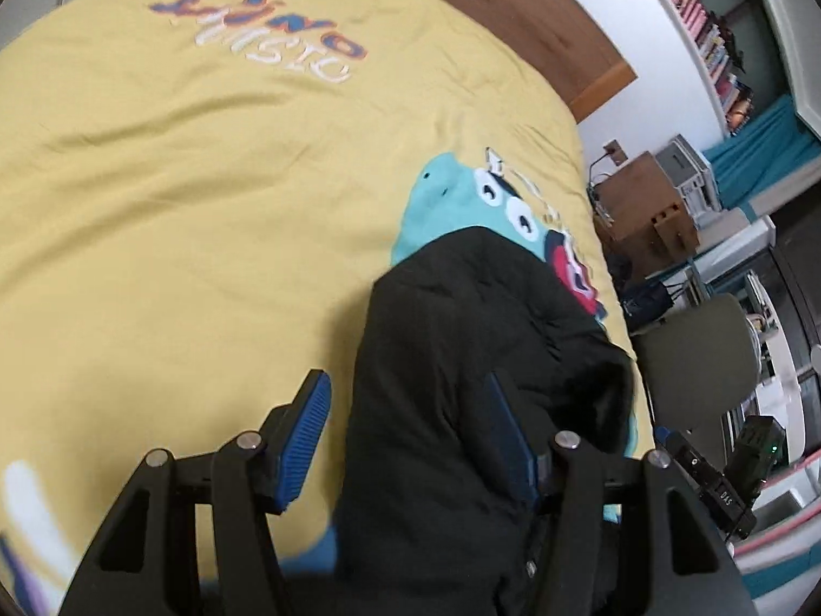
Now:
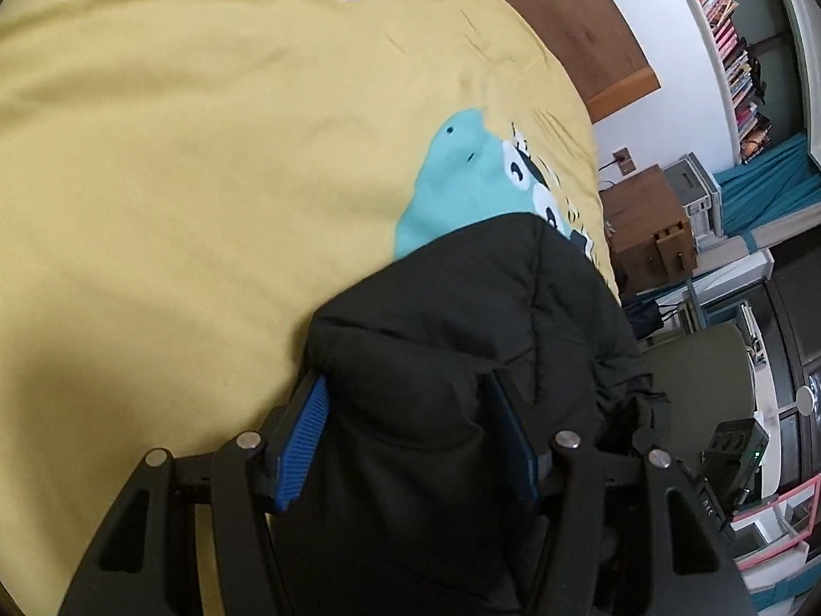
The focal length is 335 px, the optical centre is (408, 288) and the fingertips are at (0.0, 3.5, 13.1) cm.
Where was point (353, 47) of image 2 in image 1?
[349, 126]
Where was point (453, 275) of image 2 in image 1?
[420, 276]
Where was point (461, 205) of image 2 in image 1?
[436, 230]
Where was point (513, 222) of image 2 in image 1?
[465, 234]
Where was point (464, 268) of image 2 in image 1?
[427, 271]
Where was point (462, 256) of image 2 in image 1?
[427, 264]
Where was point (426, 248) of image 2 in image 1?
[400, 264]
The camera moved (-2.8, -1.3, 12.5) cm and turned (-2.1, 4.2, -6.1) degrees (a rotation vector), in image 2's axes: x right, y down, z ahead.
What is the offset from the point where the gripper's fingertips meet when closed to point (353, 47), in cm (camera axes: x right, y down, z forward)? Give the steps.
Same point in image 1: (349, 126)
Lens distortion: too large to triangulate
Estimated depth ≈ 22.1 cm
Right of the camera ≈ -4.5 cm
Down from the camera ≈ -19.9 cm
From the fingertips = (right, down, depth) − fingertips = (-4.5, -19.9, 22.1) − (0.0, 3.5, 13.1) = (-4.5, -23.4, 9.0) cm
Between the fingers? no
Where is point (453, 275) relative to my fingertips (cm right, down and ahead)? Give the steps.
Same point in image 1: (420, 276)
Lens distortion: small
Corrected for the turn = (420, 276) rotated by (2.1, -4.2, 6.1) degrees = (397, 264)
Shift in x = 397 − 453 = -56 px
Pixels from centre = 397 − 408 = -11 px
Depth = (focal length × move right − pixels from centre × move ahead) / shift = (335 × (-2.8) − (-11) × 12.5) / (-56) = (-938 − (-137.5)) / (-56) = -800.5 / (-56) = 14.3 cm
Right of the camera = (x − centre x) × depth / focal length = (453 − 408) × 14.3 / 335 = 1.9 cm
Down from the camera = (y − centre y) × depth / focal length = (275 − 288) × 14.3 / 335 = -0.6 cm
From the fingertips = (right, down, depth) − fingertips = (1.9, -0.6, 14.3) − (0.0, 3.5, 13.1) = (1.9, -4.1, 1.2) cm
Between the fingers? no
